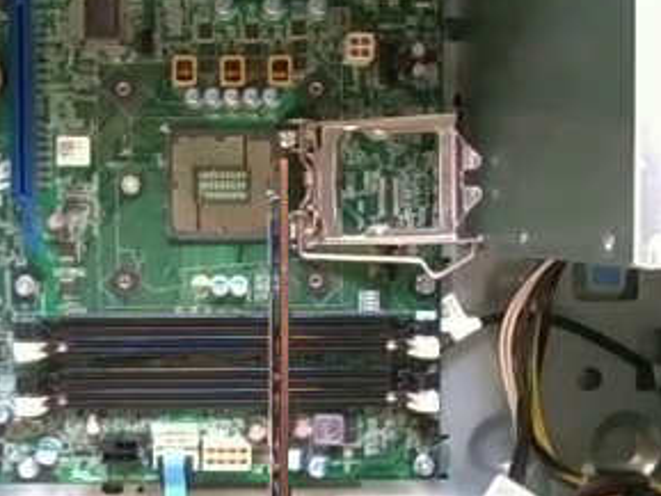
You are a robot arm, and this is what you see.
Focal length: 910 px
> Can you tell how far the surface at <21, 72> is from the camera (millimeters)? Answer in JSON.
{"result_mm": 332}
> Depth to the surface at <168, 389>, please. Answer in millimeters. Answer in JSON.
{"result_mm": 345}
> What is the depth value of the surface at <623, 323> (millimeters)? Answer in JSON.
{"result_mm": 386}
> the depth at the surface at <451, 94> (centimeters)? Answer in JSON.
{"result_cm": 37.0}
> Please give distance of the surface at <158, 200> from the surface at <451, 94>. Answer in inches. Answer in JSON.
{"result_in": 4.9}
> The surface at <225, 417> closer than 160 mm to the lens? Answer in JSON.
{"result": false}
